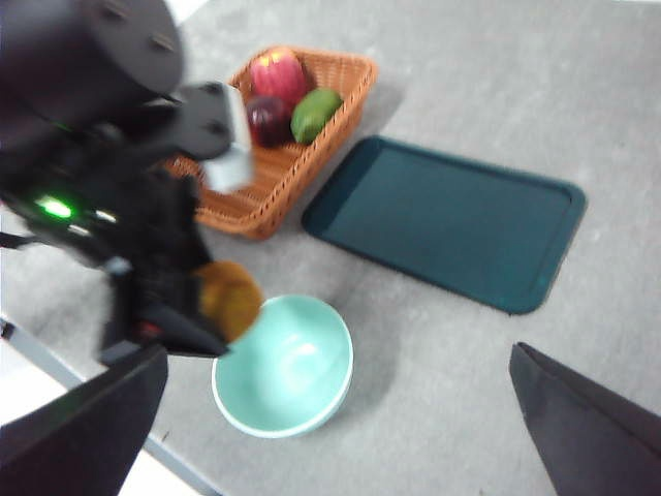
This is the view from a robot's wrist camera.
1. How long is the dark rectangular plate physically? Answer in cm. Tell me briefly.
around 26.8 cm
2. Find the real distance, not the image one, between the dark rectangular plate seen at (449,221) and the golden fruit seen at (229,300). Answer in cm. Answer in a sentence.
I get 26.8 cm.
